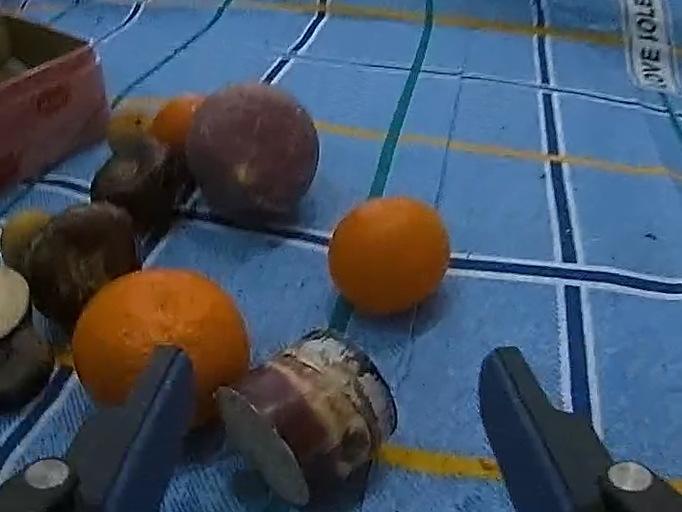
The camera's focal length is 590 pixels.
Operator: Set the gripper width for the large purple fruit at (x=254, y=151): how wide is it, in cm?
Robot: 4.7
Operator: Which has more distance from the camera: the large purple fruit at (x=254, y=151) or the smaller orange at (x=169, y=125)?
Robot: smaller orange
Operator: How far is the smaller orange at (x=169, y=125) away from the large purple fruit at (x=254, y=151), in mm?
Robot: 58
